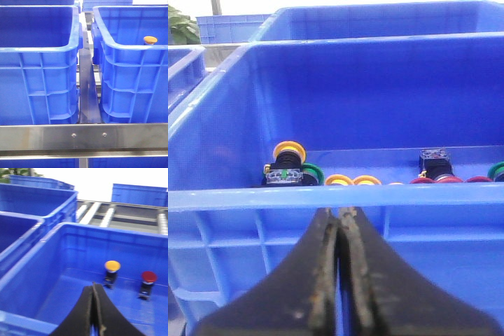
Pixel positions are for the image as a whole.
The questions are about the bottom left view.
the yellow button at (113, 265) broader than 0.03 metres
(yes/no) yes
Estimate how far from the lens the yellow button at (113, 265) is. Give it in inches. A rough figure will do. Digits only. 19
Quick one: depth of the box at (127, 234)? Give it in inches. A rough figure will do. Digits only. 19
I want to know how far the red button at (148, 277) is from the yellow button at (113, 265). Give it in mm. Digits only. 95
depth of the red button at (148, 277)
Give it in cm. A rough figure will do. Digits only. 45
